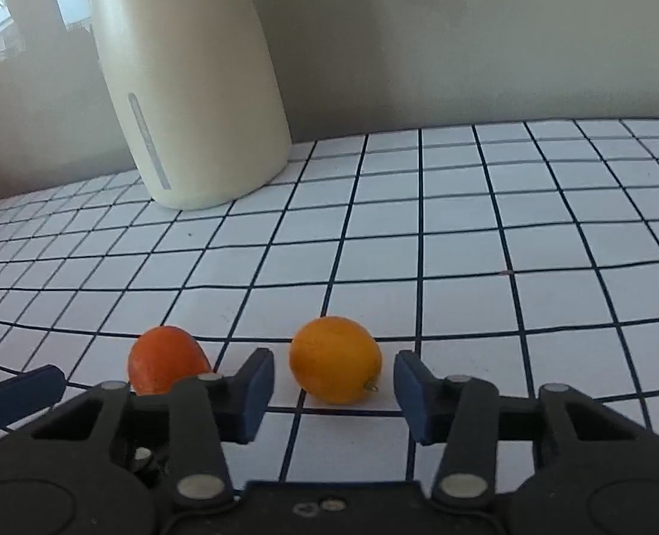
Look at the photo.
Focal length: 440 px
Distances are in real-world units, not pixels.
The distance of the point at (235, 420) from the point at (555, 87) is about 40.1cm.
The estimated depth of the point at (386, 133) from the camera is 38.7cm.
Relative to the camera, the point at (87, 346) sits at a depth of 24.0cm.
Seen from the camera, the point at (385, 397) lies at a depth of 17.7cm.
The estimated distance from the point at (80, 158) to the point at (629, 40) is 63.5cm.
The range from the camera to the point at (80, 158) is 50.1cm.
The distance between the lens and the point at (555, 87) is 35.3cm.
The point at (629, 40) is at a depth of 30.5cm.
